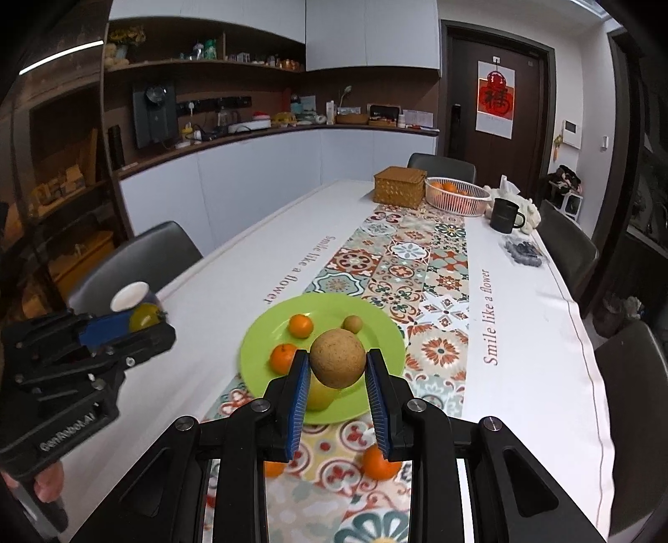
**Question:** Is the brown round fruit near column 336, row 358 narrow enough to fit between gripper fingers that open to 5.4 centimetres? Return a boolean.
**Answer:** true

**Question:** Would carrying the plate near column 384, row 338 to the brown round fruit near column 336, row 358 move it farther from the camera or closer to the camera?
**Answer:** closer

